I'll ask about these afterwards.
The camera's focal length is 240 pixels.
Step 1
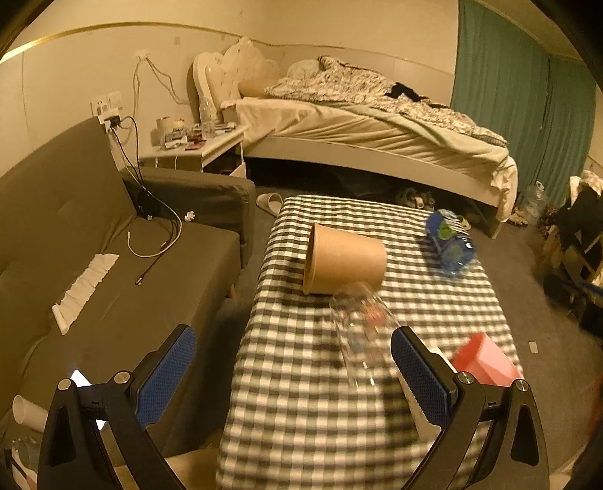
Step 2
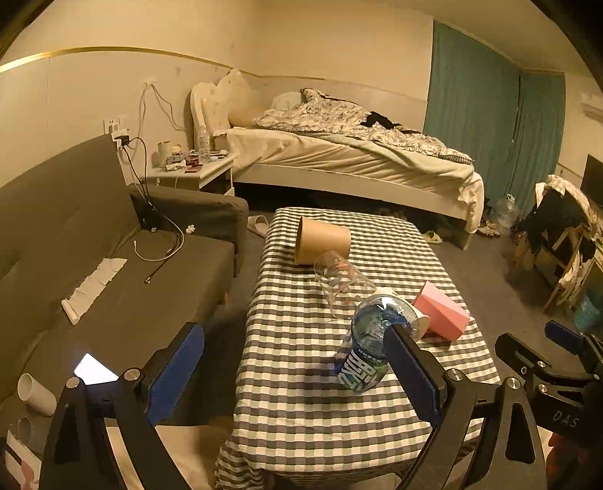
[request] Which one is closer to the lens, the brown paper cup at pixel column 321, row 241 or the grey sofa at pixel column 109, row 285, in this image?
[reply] In the comparison between the brown paper cup at pixel column 321, row 241 and the grey sofa at pixel column 109, row 285, the closer to the camera is the brown paper cup.
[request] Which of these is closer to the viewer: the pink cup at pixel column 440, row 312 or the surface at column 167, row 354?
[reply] Of the surface at column 167, row 354 and the pink cup at pixel column 440, row 312, the one nearer the lens is the surface at column 167, row 354.
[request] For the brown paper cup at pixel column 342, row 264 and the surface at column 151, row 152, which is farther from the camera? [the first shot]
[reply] Between the surface at column 151, row 152 and the brown paper cup at pixel column 342, row 264, the one that lies farther from the camera is the surface at column 151, row 152.
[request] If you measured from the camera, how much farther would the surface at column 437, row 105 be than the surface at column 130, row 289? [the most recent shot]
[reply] How much farther the surface at column 437, row 105 is than the surface at column 130, row 289 from the camera: 171.6cm.
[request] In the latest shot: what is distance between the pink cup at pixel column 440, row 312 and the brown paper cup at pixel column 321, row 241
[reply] Straight-line distance, the pink cup at pixel column 440, row 312 to the brown paper cup at pixel column 321, row 241: 22.4cm.
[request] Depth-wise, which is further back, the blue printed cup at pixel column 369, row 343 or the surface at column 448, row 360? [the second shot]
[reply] Out of the blue printed cup at pixel column 369, row 343 and the surface at column 448, row 360, the one further from the camera is the surface at column 448, row 360.
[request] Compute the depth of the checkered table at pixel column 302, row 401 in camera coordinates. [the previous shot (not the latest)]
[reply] The photo places the checkered table at pixel column 302, row 401 at a depth of 19.7cm.
